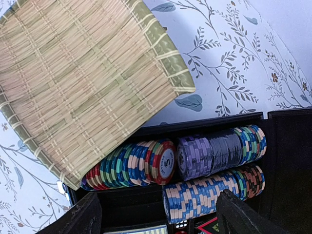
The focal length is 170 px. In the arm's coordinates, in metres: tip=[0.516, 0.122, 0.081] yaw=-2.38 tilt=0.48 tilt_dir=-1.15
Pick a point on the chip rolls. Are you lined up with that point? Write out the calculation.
Chip rolls: at (131, 166)
Where the gripper would land: (151, 181)
Gap right in the picture ≈ -0.015 m
Gap up in the picture ≈ 0.014 m
Picture right, in the arm's axes = (cos(yaw), sin(yaw)) = (cos(-2.38), sin(-2.38)) = (-0.724, -0.690)
Picture up, in the arm's axes = (-sin(yaw), cos(yaw)) = (0.690, -0.724)
Move = gap right * picture right + gap up * picture up = -0.015 * (-0.724, -0.690) + 0.014 * (0.690, -0.724) = (0.021, 0.000) m
Target = tip + move = (0.516, 0.122) + (0.021, 0.000) = (0.537, 0.122) m
Length of the move = sqrt(0.021^2 + 0.000^2) = 0.021 m
Lined up (within 0.02 m)? 0.021 >= 0.02, so no
